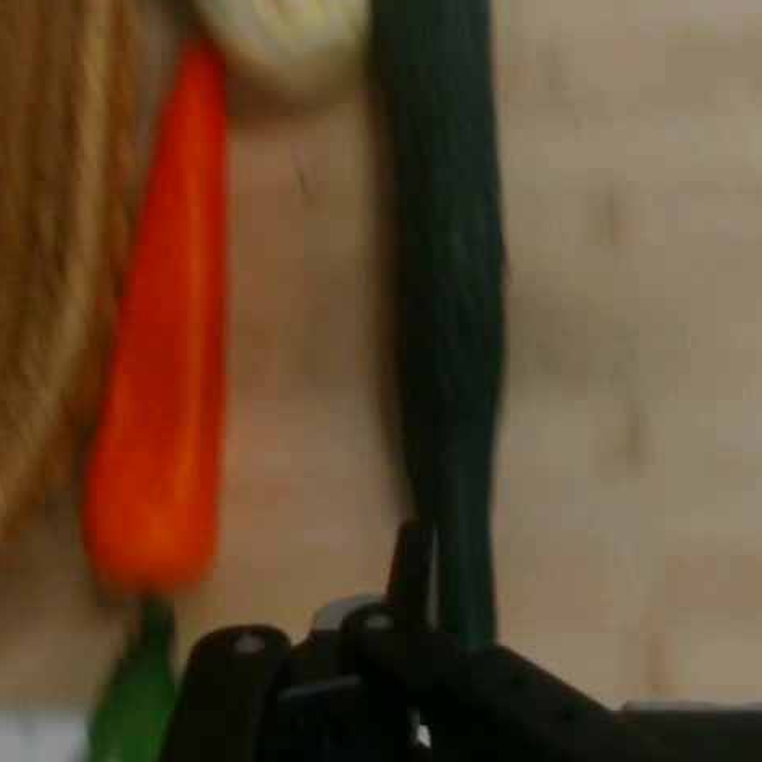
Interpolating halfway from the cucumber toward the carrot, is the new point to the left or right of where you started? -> Left
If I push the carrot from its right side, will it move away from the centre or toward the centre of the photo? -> Away from the centre
